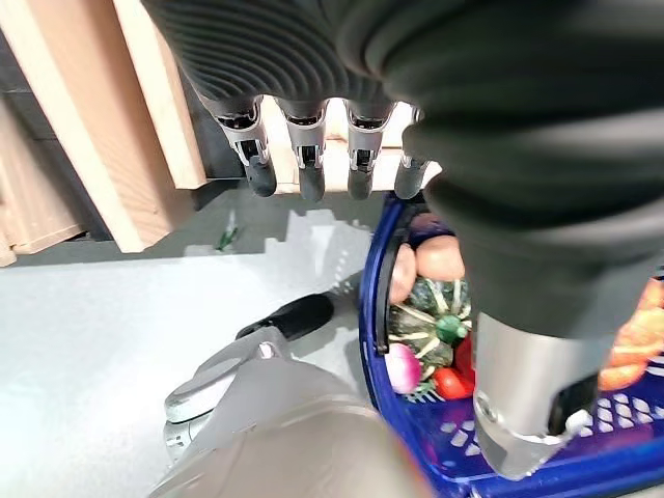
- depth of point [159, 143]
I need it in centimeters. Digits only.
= 23.3
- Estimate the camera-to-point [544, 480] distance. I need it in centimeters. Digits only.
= 32.1
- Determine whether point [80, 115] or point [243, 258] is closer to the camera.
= point [80, 115]
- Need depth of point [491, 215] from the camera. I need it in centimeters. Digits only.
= 5.2
